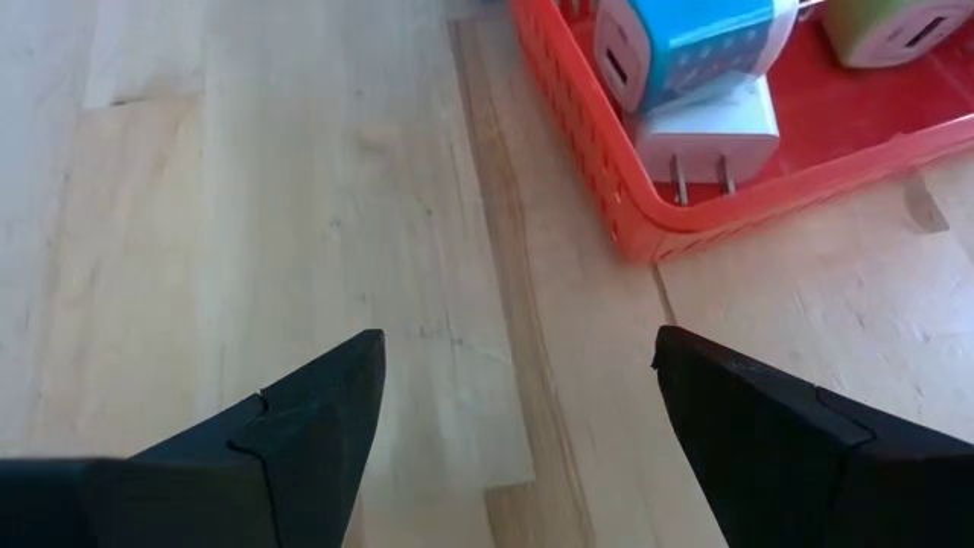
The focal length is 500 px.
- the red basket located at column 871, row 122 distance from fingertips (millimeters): 134
